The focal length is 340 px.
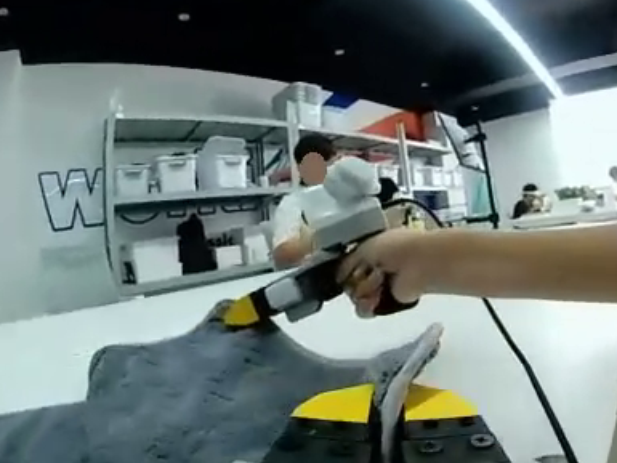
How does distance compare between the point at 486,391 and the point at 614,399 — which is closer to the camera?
the point at 614,399

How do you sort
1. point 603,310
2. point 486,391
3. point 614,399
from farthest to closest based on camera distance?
point 603,310, point 486,391, point 614,399

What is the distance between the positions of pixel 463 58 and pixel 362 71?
118.8cm

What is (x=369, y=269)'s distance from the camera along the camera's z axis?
289mm

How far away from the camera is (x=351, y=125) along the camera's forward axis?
3.21 metres

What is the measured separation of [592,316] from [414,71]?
3831 mm

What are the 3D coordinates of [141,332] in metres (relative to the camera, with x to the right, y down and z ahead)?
(-0.321, 0.182, 0.563)

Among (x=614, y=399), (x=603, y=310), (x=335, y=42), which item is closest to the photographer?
(x=614, y=399)

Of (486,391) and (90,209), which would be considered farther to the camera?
(90,209)

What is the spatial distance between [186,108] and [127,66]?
742 millimetres

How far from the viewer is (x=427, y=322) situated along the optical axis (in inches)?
16.63

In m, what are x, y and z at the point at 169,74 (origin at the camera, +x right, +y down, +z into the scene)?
(-1.364, -1.419, 2.734)

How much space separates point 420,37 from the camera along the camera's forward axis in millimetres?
2861

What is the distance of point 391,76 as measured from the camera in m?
3.54

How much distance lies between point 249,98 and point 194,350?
327.3 centimetres

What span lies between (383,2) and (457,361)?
2.96 meters

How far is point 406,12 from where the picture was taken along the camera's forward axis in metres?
2.48

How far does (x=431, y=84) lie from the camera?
12.316 feet

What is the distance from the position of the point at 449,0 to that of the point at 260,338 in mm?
3167

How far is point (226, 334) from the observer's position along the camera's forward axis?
32.2cm

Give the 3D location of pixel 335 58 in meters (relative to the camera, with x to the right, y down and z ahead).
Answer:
(0.206, -1.748, 3.123)

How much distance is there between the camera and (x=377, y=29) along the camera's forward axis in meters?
2.71

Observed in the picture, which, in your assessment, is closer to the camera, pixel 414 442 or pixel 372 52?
pixel 414 442
